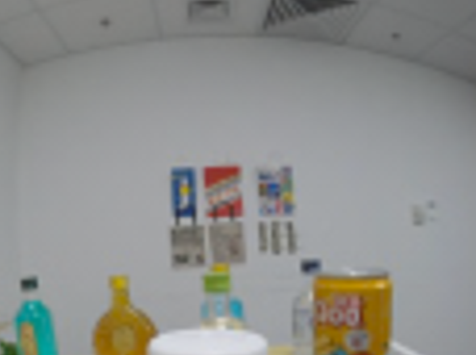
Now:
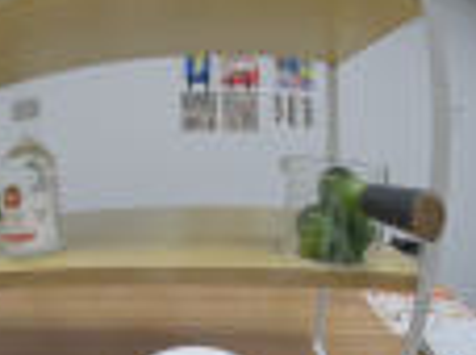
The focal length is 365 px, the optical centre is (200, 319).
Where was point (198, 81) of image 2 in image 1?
[185, 215]
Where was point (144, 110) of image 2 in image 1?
[135, 247]
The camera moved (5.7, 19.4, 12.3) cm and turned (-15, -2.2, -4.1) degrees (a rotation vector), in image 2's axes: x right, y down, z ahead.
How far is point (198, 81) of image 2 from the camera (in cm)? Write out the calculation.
Match in image 1: (185, 215)
Lens distortion: too large to triangulate
Depth by eye ≈ 165.1 cm
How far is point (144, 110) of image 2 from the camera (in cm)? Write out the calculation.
Match in image 1: (135, 247)
Lens distortion: too large to triangulate
Depth by eye ≈ 173.2 cm
